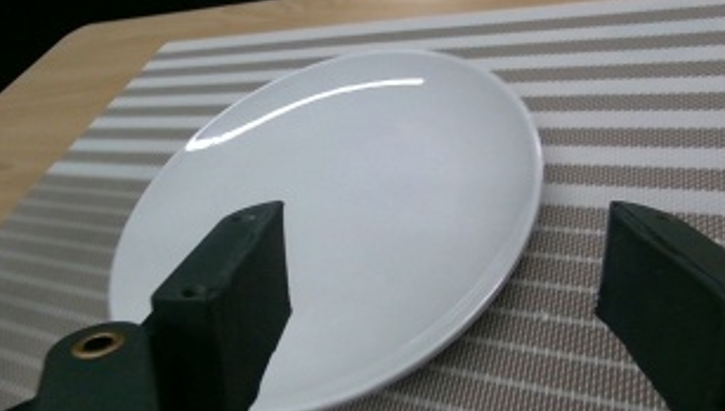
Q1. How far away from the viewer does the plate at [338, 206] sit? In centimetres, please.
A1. 25 centimetres

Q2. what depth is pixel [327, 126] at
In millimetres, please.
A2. 285 millimetres

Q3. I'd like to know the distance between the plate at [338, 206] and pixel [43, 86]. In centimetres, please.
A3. 37 centimetres

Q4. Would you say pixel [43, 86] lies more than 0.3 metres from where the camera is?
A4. yes

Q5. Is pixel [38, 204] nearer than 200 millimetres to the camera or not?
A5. no

